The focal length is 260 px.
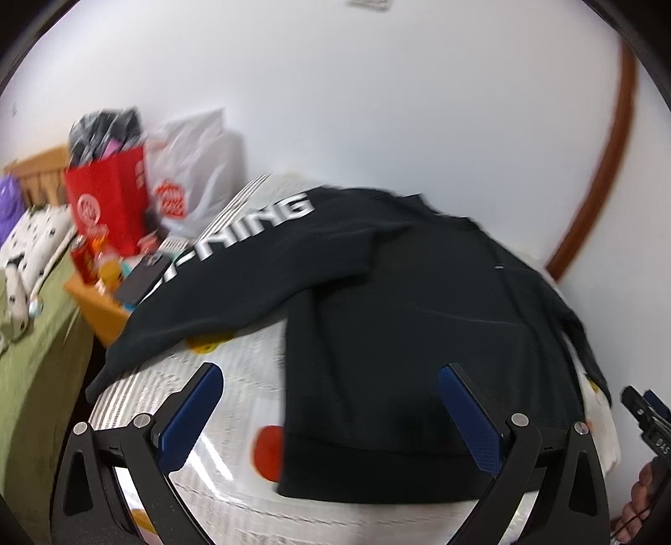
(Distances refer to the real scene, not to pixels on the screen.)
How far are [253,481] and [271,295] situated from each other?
0.601 ft

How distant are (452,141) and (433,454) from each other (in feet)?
2.040

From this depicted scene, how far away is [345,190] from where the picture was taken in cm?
50.7

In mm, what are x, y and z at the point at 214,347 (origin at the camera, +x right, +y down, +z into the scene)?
(-118, 56, 236)

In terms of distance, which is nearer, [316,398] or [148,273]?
[316,398]

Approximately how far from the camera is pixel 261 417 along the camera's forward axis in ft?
0.653

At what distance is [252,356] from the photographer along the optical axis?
0.240 meters

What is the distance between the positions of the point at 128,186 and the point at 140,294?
0.282 m

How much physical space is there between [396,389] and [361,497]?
111 millimetres

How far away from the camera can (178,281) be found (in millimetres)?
279

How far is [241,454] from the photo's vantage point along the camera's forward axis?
0.561 ft

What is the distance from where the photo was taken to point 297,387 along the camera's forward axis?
193 millimetres

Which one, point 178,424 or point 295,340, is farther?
point 295,340

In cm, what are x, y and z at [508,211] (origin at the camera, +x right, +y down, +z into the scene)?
(50.3, -22.8, 58.3)

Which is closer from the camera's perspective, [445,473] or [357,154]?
[445,473]

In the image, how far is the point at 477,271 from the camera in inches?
17.21

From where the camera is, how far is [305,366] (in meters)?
0.205

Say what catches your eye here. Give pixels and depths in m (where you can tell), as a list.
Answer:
- green-covered bed (34, 356)
- red paper bag (105, 201)
- white plastic bag (193, 168): 0.461 m
- sweatshirt (420, 344): 0.281 m
